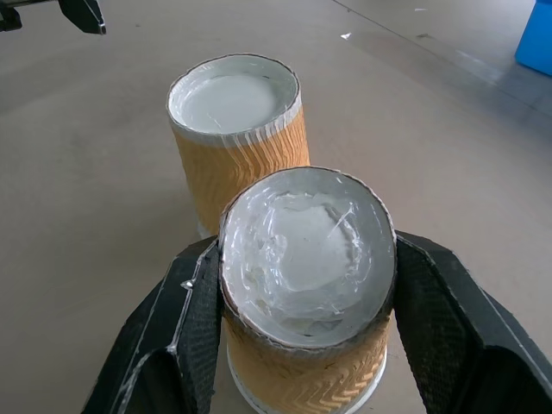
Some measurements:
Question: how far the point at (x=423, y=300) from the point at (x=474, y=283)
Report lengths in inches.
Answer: 0.5 in

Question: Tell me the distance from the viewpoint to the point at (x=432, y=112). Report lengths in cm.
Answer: 23.8 cm

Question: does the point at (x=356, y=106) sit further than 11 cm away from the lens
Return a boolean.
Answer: true

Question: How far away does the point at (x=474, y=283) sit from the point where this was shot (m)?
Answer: 0.067 m

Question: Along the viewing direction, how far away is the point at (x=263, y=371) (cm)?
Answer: 9.6 cm

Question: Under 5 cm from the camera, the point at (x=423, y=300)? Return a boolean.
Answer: false

